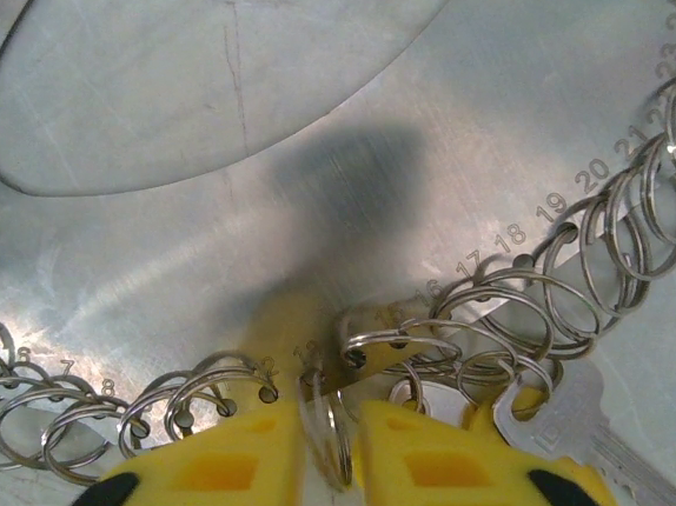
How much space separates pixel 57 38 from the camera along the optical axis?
8.5cm

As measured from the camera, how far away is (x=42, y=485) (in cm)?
10.3

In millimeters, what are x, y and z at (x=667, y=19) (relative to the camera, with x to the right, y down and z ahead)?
(62, -44, 88)

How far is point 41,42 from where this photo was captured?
0.280 ft

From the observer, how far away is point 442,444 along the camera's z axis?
2.83 inches

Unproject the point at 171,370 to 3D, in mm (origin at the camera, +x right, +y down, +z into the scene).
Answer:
(-36, 25, 98)

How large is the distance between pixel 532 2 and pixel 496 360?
7.0cm

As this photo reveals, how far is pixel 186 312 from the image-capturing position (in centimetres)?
9.6

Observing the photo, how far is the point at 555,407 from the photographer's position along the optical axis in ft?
0.329

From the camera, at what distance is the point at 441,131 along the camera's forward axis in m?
0.090

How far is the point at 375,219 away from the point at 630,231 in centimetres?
5.2

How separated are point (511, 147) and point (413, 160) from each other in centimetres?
1.9

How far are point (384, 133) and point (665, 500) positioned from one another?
10.5 centimetres

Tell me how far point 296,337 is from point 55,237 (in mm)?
53

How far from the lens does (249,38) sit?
0.283ft

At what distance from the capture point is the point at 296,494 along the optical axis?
0.083 meters

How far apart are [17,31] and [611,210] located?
0.395 feet

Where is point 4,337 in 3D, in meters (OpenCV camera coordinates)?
(-0.071, 0.018, 0.095)
